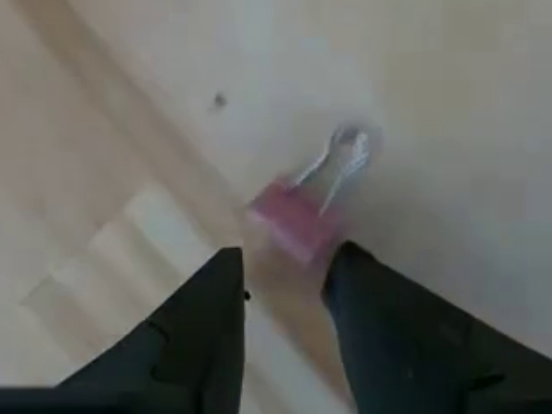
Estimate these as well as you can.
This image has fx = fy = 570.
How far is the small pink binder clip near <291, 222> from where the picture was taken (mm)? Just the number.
103
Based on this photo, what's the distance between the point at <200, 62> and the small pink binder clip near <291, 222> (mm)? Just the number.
35
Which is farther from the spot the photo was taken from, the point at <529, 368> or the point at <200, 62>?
point at <200, 62>
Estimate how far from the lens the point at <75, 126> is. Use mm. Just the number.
113
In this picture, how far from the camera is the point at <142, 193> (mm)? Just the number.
110
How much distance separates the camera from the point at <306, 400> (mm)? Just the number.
104
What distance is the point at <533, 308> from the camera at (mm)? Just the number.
98
